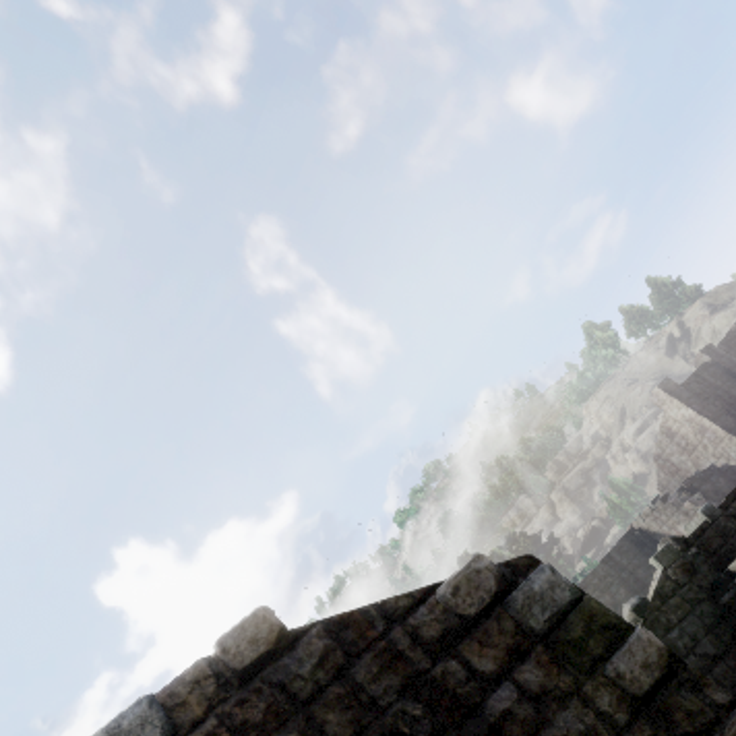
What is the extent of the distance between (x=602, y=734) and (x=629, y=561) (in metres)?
32.2

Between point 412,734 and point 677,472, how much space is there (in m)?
44.6

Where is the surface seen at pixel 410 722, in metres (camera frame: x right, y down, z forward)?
(0.35, 2.96, 5.19)

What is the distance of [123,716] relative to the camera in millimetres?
5130

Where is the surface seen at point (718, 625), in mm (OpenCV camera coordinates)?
(6434, 4805, 11911)

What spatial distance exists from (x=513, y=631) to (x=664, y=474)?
4435 cm

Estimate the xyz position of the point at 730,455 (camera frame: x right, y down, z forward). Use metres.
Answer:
(22.22, 5.70, 41.02)

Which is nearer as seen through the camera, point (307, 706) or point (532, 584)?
point (307, 706)

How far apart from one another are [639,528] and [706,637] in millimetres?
25357

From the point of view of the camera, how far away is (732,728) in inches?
204

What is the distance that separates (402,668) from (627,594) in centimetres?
3173

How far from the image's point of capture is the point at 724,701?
5.34m

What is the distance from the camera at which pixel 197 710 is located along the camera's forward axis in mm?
5222

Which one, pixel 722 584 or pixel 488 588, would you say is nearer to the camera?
pixel 488 588

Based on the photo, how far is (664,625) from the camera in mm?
11879

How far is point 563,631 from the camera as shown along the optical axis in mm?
5713

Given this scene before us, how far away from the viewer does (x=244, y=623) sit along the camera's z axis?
5639mm

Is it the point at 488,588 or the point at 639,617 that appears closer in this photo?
the point at 488,588

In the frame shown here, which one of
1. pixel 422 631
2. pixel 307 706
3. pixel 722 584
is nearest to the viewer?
pixel 307 706

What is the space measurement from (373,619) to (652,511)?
32.1 meters

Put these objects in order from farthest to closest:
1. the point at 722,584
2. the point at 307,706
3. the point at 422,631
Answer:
the point at 722,584 → the point at 422,631 → the point at 307,706

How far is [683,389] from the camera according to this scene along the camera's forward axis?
42.4 metres

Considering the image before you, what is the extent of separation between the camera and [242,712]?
5.22 metres
